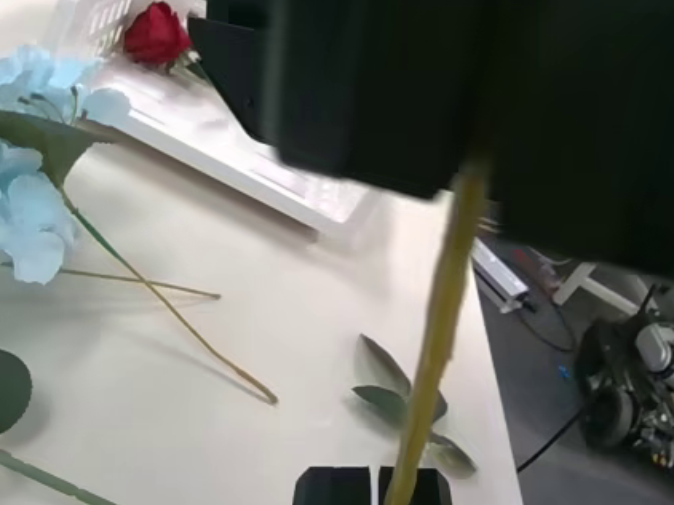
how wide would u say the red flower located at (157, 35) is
It's about 3.0 inches across.
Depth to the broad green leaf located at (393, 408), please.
The broad green leaf located at (393, 408) sits about 20.6 inches away.
